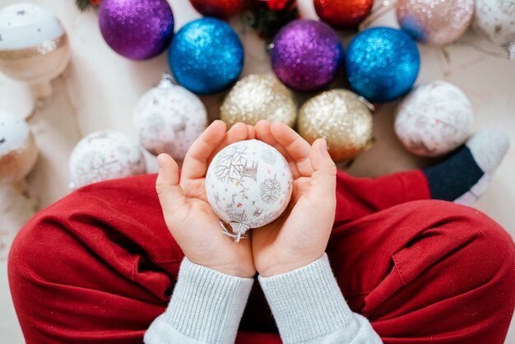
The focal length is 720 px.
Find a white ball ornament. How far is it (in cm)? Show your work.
Position in the image: (248, 185)
Endpoints: (235, 240), (260, 141)
Apparent size = sqrt((260 - 235)**2 + (240 - 141)**2) = 102 px
Real size ~ 6.7 cm
Depth = focal length * real size / apparent size = 720 * 6.7 / 102 = 47.3 cm
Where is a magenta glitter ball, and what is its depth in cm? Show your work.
Position in the image: (306, 54)
Endpoints: (276, 75), (336, 34)
Apparent size = sqrt((336 - 276)**2 + (75 - 34)**2) = 73 px
Real size ~ 5.9 cm
Depth = focal length * real size / apparent size = 720 * 5.9 / 73 = 58.2 cm
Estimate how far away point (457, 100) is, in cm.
58.7
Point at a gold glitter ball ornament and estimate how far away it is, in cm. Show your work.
Position in the image: (337, 123)
Endpoints: (302, 106), (371, 137)
Apparent size = sqrt((371 - 302)**2 + (137 - 106)**2) = 76 px
Real size ~ 6.1 cm
Depth = focal length * real size / apparent size = 720 * 6.1 / 76 = 57.8 cm
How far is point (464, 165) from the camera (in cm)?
61.4
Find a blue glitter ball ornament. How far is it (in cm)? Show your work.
Position in the image: (382, 63)
Endpoints: (355, 91), (409, 36)
Apparent size = sqrt((409 - 355)**2 + (91 - 36)**2) = 77 px
Real size ~ 6.2 cm
Depth = focal length * real size / apparent size = 720 * 6.2 / 77 = 58.0 cm
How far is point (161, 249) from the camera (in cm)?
55.0
